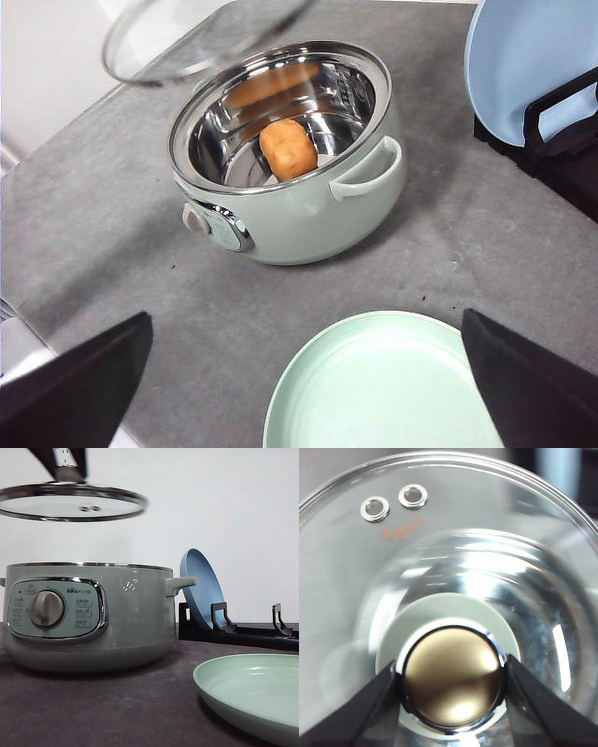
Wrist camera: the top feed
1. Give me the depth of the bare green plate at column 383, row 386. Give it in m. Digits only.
0.361
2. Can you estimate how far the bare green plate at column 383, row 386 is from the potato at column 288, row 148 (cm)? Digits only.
25.2
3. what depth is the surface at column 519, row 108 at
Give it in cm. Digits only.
46.3
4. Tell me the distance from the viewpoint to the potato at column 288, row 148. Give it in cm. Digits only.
45.2
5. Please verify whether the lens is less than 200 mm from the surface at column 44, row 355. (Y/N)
N.
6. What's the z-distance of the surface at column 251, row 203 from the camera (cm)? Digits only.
37.3
